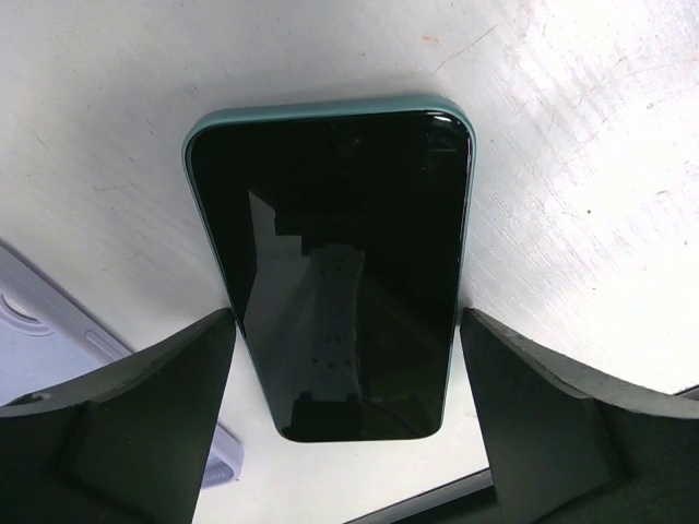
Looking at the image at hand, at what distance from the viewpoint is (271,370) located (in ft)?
0.506

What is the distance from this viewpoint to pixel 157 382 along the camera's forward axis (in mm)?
92

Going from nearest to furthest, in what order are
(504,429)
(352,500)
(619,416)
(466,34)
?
(619,416), (466,34), (504,429), (352,500)

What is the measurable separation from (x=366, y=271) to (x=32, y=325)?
4.75 inches

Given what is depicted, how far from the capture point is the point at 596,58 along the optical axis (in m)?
0.091

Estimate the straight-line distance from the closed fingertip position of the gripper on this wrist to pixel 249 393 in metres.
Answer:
0.057

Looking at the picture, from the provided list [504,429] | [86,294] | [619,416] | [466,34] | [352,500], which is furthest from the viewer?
[352,500]

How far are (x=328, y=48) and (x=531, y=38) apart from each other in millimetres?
43

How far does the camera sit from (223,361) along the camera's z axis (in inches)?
5.44

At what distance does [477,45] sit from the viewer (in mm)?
90

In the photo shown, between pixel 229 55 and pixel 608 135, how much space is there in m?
0.092

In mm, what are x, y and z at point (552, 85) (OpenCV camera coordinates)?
(47, -42, 95)

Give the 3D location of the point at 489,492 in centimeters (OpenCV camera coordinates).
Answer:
(8.2, 12.4, 23.8)

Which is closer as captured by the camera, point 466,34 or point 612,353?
point 466,34

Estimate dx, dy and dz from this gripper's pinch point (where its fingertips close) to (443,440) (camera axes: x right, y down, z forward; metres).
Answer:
(0.049, 0.061, 0.050)

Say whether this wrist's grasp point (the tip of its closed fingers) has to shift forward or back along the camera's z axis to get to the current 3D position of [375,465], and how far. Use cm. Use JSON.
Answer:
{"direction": "forward", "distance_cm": 6.8}

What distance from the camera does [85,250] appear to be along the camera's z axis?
0.423 feet

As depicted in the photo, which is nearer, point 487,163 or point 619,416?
point 619,416

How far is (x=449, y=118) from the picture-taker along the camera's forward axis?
0.311 ft

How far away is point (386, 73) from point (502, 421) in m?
0.091

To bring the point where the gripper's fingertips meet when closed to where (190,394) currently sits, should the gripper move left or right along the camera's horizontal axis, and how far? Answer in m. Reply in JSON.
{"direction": "left", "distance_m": 0.038}

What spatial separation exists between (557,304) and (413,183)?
0.072 meters

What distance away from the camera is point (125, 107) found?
0.101 metres

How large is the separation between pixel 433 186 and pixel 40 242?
115mm

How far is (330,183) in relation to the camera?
10.7 centimetres

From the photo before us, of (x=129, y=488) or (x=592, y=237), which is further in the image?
(x=592, y=237)

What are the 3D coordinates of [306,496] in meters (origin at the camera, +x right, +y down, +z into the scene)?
(-0.021, 0.128, 0.243)
